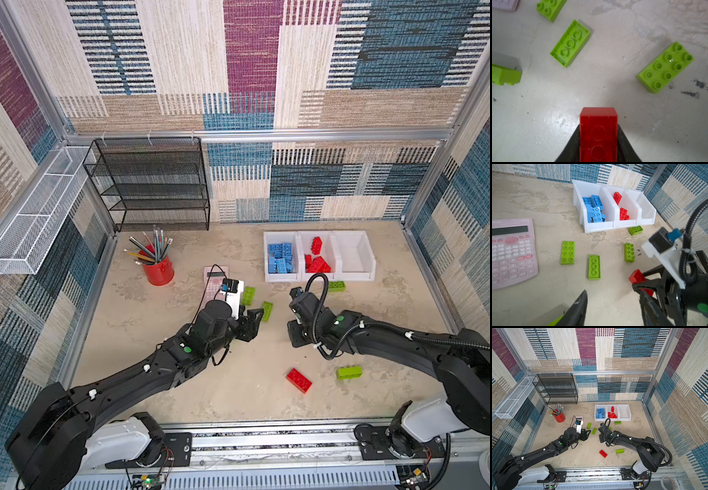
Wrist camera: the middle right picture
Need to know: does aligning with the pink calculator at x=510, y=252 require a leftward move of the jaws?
yes
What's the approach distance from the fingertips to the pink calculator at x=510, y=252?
10.7 cm
